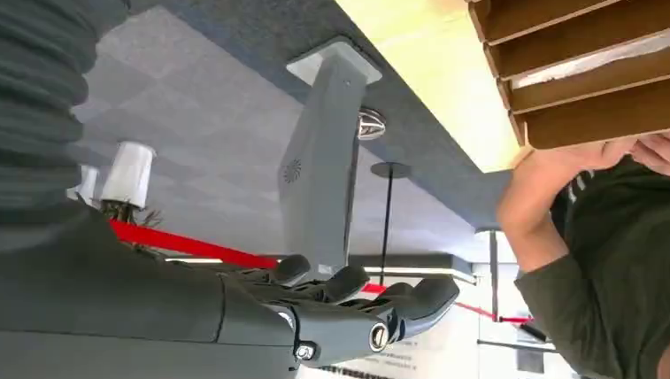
camera-nearest of the point at (112, 90) and the point at (535, 175) ... The point at (535, 175)
the point at (170, 158) → the point at (124, 190) length ... 0.43 m
the point at (535, 175) / the point at (444, 65) distance ... 0.28 m
farther target (the point at (220, 136), the point at (655, 373)) ... The point at (220, 136)
depth reading for the point at (444, 65) ... 0.40 m
the point at (170, 158) depth from viewpoint ... 2.80 m
depth of the point at (124, 190) ... 2.49 m
distance between the point at (655, 373) and the point at (112, 90) ... 2.35 m
